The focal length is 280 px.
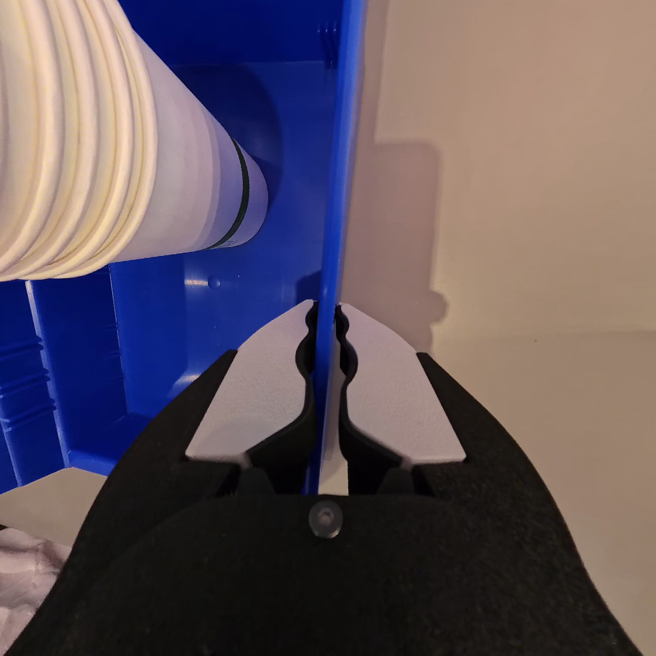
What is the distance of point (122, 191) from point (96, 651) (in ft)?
0.289

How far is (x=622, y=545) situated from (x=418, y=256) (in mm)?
246

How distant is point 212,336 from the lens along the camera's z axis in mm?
212

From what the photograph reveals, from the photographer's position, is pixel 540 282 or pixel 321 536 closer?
pixel 321 536

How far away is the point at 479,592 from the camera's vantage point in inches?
1.61

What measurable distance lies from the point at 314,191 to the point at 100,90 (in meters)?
0.120

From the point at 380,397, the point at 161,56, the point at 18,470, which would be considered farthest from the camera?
the point at 18,470

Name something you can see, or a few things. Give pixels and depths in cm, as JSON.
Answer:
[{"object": "blue bin", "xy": [213, 337], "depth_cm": 21.3}]

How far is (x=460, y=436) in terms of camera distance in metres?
0.068

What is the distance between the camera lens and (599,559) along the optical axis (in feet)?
0.648

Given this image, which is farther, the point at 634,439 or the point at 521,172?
the point at 634,439

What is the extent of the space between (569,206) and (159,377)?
0.306 metres

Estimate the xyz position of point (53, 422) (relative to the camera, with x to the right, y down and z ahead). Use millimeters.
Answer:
(-195, 67, 195)

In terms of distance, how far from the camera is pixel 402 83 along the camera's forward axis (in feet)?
0.494

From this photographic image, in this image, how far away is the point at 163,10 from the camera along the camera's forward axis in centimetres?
12.8

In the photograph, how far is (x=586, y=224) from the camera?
150 millimetres

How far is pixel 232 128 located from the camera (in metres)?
0.168

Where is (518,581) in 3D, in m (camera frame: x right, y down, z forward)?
(0.029, 0.039, 0.042)
